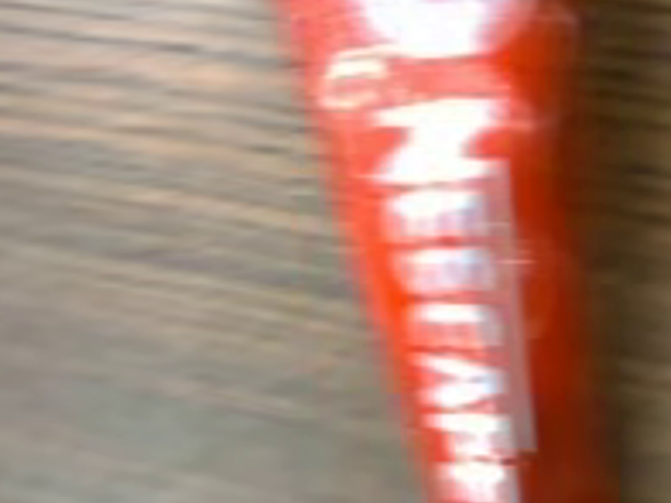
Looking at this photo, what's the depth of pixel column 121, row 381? Close to 172 mm.
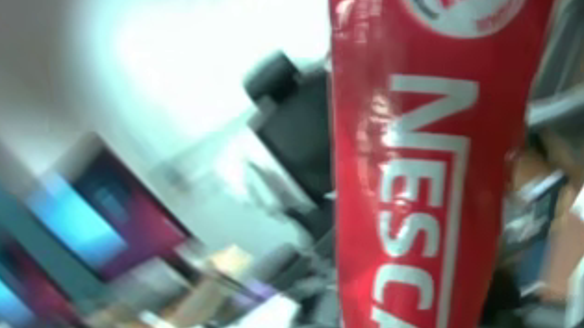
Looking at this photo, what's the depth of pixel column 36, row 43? Close to 3343 mm.
